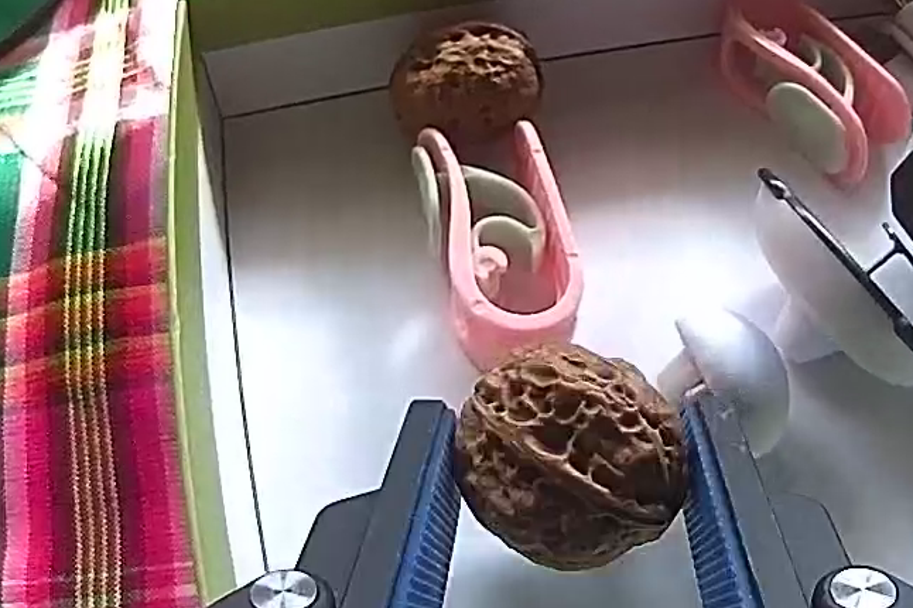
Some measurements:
Distance of the brown walnut at (x=570, y=451) from the lens in inches? No need to be exact.
4 inches.

Looking at the brown walnut at (x=570, y=451), how wide is it?
A: 2 inches B: 1 inch C: 5 inches
B

